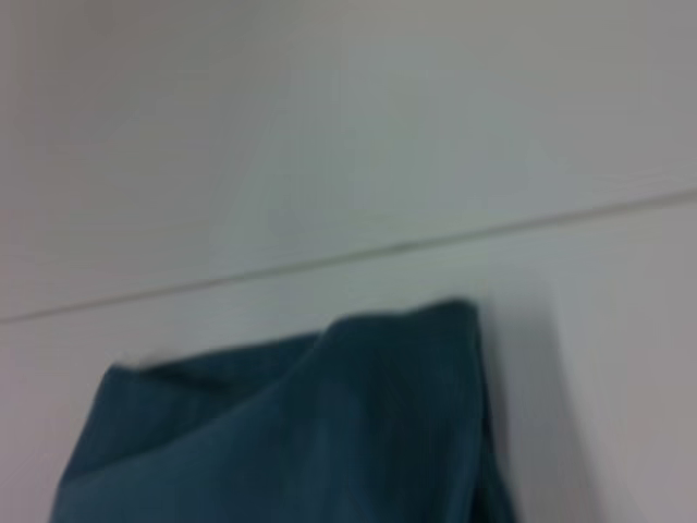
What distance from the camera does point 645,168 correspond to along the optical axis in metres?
0.339

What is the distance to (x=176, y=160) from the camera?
523 mm

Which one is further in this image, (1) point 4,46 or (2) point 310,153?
(1) point 4,46

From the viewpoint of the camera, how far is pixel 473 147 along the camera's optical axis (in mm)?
397

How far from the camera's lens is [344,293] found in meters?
0.381

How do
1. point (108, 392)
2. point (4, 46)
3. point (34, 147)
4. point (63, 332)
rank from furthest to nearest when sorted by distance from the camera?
point (4, 46) → point (34, 147) → point (63, 332) → point (108, 392)

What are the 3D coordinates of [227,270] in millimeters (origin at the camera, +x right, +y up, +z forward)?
(-84, -4, 433)

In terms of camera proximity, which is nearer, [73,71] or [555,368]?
[555,368]

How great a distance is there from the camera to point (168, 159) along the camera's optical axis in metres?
0.529

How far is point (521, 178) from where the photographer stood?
370 mm

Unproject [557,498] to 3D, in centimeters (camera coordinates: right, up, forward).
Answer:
(8.3, -9.7, 27.5)

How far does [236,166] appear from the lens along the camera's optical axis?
0.487 meters

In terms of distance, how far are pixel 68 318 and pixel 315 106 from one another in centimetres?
23.6

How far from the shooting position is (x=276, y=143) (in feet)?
1.581

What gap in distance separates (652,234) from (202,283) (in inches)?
10.74

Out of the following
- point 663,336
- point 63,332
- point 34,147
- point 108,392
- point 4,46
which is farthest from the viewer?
point 4,46

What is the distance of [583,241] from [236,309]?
8.19 inches

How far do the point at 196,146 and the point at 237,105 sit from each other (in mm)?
47

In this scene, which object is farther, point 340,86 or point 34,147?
point 34,147

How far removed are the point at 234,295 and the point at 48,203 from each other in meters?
0.252

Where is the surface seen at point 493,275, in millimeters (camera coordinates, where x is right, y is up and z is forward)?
(72, -6, 344)

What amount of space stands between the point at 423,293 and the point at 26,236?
37.3 centimetres

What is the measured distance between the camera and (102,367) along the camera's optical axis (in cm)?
43.7
